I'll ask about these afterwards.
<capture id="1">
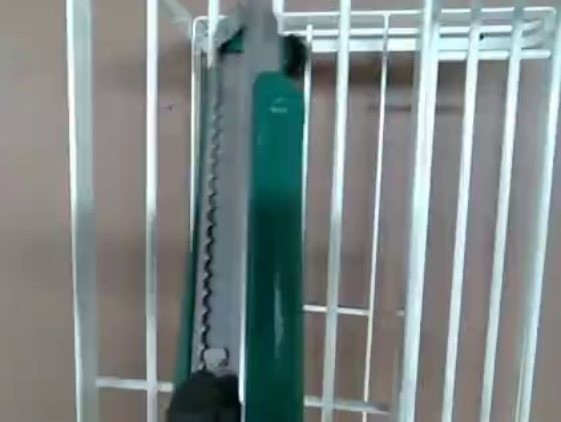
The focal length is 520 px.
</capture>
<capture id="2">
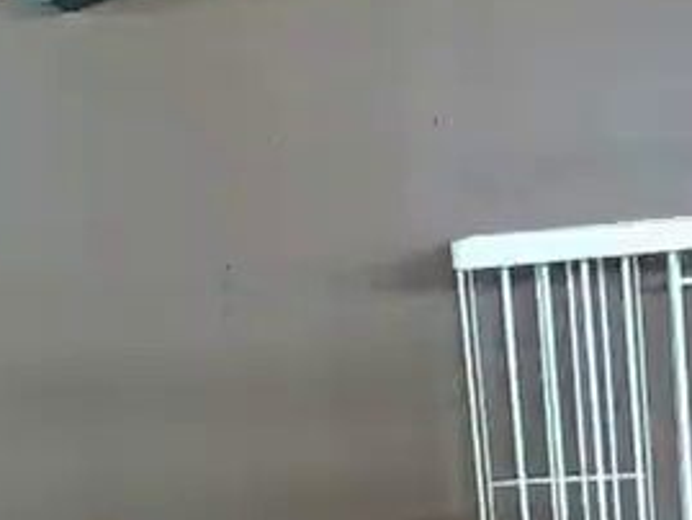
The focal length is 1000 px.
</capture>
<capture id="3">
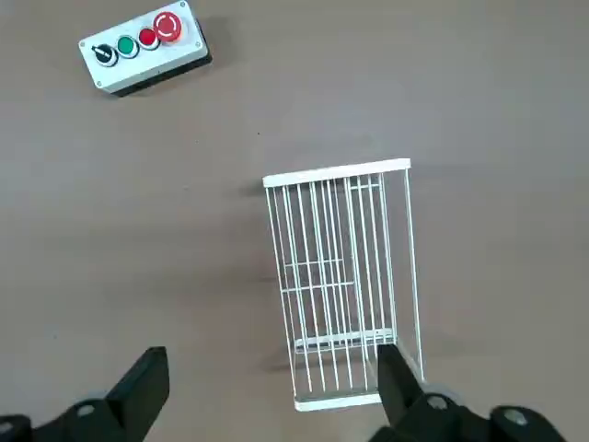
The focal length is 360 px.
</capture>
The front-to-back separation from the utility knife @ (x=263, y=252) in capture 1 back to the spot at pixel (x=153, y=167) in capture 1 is 7.0 inches.
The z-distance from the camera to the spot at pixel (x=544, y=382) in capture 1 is 11.4 inches.
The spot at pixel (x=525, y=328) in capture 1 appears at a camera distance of 11.5 inches.
